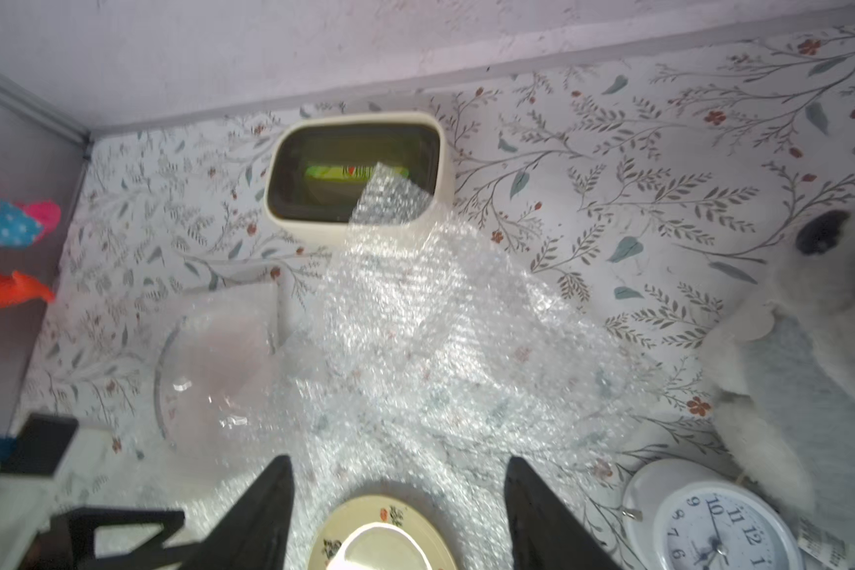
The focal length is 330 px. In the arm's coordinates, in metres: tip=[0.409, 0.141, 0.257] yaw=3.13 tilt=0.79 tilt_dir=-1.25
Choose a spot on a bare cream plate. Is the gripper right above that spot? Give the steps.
Bare cream plate: pixel (381, 548)
Going straight down, the gripper lands at: (478, 415)
Error right in the picture ≈ -0.099 m
Error up in the picture ≈ -0.117 m
Picture right, in the arm's axes = (cos(yaw), sin(yaw)) = (cos(3.13), sin(3.13)) = (-1.000, 0.012)
Picture up, in the arm's axes = (-sin(yaw), cos(yaw)) = (-0.012, -1.000)
Move = error right × picture right + error up × picture up = -0.099 × (-1.000, 0.012) + (-0.117) × (-0.012, -1.000) = (0.100, 0.116) m
Goal = tip + move = (0.409, 0.141) + (0.100, 0.116) = (0.509, 0.257) m
Length of the move = √(0.100² + 0.116²) = 0.153 m
Lined up (within 0.02 m)? 0.153 ≥ 0.02, so no
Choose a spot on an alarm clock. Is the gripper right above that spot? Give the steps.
Alarm clock: pixel (710, 538)
Going straight down, the gripper lands at: (478, 415)
Error right in the picture ≈ 0.154 m
Error up in the picture ≈ -0.066 m
Picture right, in the arm's axes = (cos(yaw), sin(yaw)) = (cos(3.13), sin(3.13)) = (-1.000, 0.012)
Picture up, in the arm's axes = (-sin(yaw), cos(yaw)) = (-0.012, -1.000)
Move = error right × picture right + error up × picture up = 0.154 × (-1.000, 0.012) + (-0.066) × (-0.012, -1.000) = (-0.153, 0.068) m
Goal = tip + move = (0.409, 0.141) + (-0.153, 0.068) = (0.256, 0.209) m
Length of the move = √((-0.153)² + 0.068²) = 0.167 m
Lined up (within 0.02 m)? 0.167 ≥ 0.02, so no
